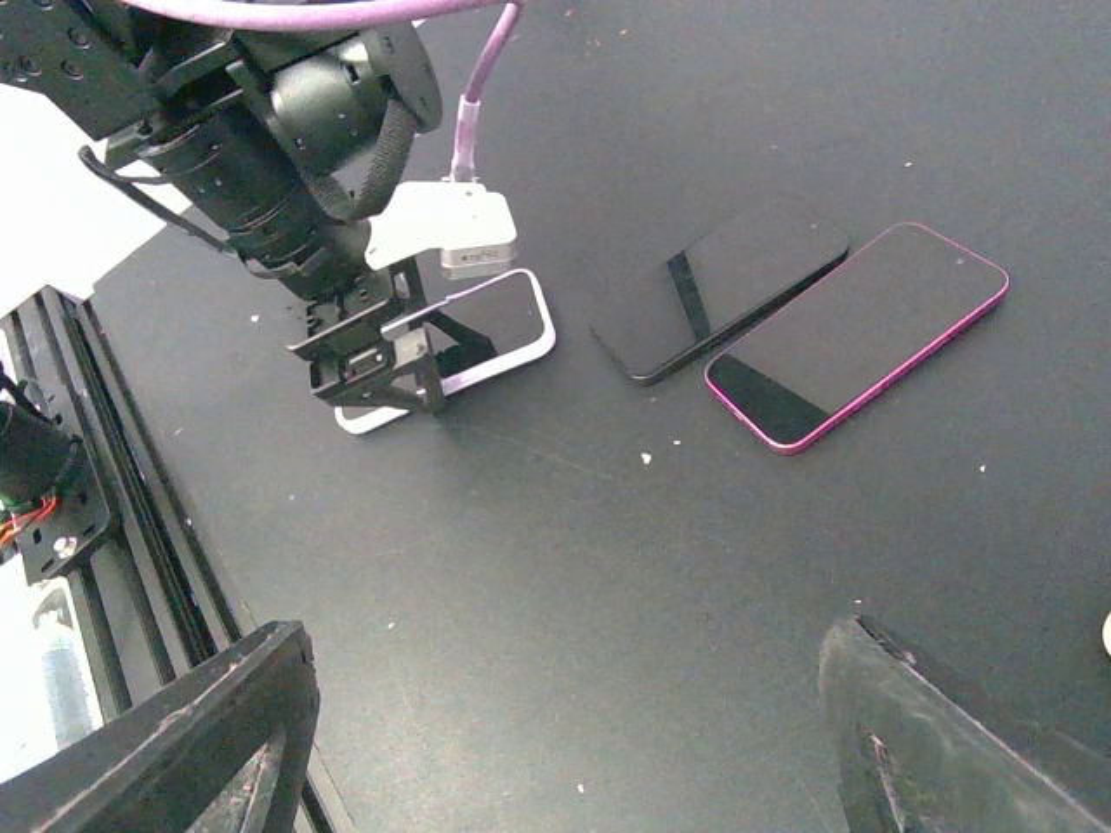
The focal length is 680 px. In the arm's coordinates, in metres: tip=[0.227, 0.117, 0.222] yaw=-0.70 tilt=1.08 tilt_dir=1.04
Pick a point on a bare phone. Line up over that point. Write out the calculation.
Bare phone: at (889, 308)
Spot straight below the gripper: (731, 800)
Error right in the picture ≈ 0.113 m
Error up in the picture ≈ 0.220 m
Picture right, in the arm's axes = (cos(yaw), sin(yaw)) = (cos(-0.70), sin(-0.70)) = (0.765, -0.644)
Picture up, in the arm's axes = (-sin(yaw), cos(yaw)) = (0.644, 0.765)
Move = error right × picture right + error up × picture up = 0.113 × (0.765, -0.644) + 0.220 × (0.644, 0.765) = (0.228, 0.096) m
New position = tip + move = (0.227, 0.117) + (0.228, 0.096) = (0.455, 0.213) m
Distance to move = √(0.228² + 0.096²) = 0.247 m
Lined up before the move (within 0.02 m)? 0.247 ≥ 0.02, so no
